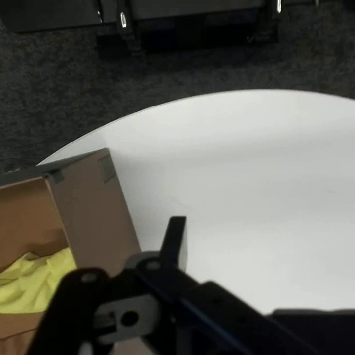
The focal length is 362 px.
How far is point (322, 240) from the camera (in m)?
0.68
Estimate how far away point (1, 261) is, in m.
0.64
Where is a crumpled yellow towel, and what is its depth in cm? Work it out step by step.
Location: (25, 288)
Edge pixels: (13, 262), (37, 313)
Apparent span = √((37 − 13)² + (313 − 262)²) = 56 px
Physical span ≈ 9.7 cm
Distance = focal length × physical span / apparent span = 362 × 9.7 / 56 = 62.7 cm
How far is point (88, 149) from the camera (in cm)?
62.3
